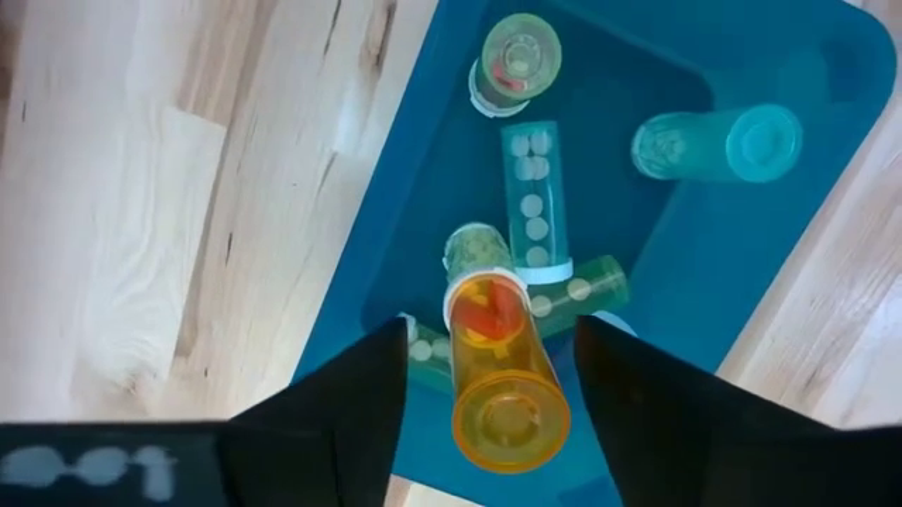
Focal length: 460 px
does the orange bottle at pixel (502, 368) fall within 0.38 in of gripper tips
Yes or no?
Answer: no
